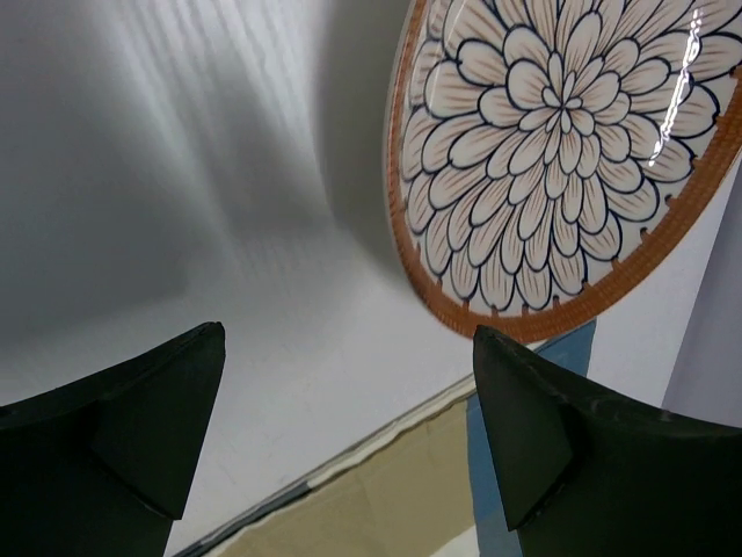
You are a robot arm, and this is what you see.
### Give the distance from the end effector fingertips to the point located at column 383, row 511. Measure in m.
0.204

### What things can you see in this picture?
A patterned plate, a white surface, a beige and blue area along the bottom, and two dark gripper fingers.

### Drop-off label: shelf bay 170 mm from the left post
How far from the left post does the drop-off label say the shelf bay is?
The label says the shelf bay is 170 mm from the left post.

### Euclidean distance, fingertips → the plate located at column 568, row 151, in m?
0.140

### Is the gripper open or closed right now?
It is open.

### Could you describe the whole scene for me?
A plate with a layered petal design and an orange-brown rim sits at the upper right, on or above a white surface with soft streaks of light and shadow. Two dark gripper fingers reach in from the lower corners, with nothing held between them. Beyond the white surface's edge, a beige area and a blue strip show at the bottom.

